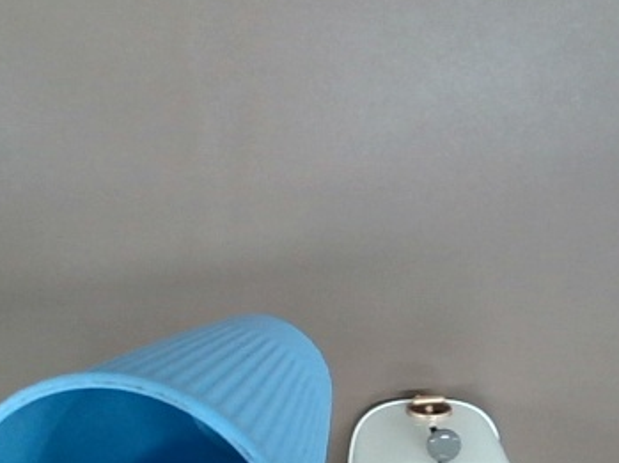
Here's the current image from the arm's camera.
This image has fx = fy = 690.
Depth of the spot at pixel x=183, y=210 from the viewer, in centimeters?
62.8 centimeters
i need the depth for the spot at pixel x=339, y=336
(in centimeters)
63.1 centimeters
distance camera the spot at pixel x=407, y=231
(in centimeters)
61.4 centimeters
From this vantage point, how far off is the spot at pixel x=529, y=336, in centimeters?
61.5 centimeters
What's the depth of the spot at pixel x=433, y=423 in this frame, in centimeters?
55.7 centimeters
Estimate how far from the lens the spot at pixel x=346, y=206 is. (in centimeters)
61.6 centimeters
